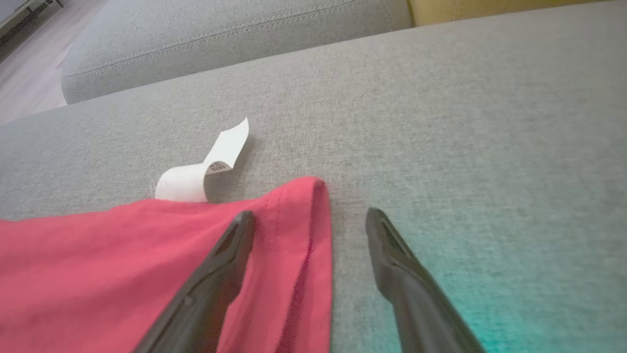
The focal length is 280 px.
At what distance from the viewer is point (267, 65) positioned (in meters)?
0.213

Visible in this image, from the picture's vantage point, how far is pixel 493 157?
11.6 centimetres

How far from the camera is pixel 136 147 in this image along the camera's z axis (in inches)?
6.87

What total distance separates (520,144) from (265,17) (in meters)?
0.343

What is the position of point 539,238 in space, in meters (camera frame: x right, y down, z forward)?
(0.077, 0.021, 0.093)

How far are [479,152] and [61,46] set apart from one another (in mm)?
2306

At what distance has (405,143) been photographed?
130 mm

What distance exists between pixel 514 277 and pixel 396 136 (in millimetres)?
74

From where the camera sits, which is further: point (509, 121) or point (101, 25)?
point (101, 25)

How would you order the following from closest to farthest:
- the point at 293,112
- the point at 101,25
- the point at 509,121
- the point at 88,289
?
the point at 88,289
the point at 509,121
the point at 293,112
the point at 101,25

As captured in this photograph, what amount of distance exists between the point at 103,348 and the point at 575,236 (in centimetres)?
17.0

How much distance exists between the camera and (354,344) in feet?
0.271

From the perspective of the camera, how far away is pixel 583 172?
0.105 metres

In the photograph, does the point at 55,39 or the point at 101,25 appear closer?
the point at 101,25

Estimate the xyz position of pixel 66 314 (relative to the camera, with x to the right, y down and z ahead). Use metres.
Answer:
(-0.097, 0.054, 0.099)

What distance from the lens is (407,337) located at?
6.6 centimetres

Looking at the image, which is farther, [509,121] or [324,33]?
[324,33]

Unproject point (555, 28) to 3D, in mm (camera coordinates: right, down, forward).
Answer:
(149, -91, 172)

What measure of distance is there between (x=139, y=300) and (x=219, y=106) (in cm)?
12.8

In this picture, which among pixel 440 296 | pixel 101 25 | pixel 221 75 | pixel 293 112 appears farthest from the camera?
pixel 101 25

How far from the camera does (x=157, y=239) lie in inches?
4.52

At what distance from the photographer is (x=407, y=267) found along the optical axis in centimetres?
7.6

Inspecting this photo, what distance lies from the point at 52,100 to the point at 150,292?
62.69 inches
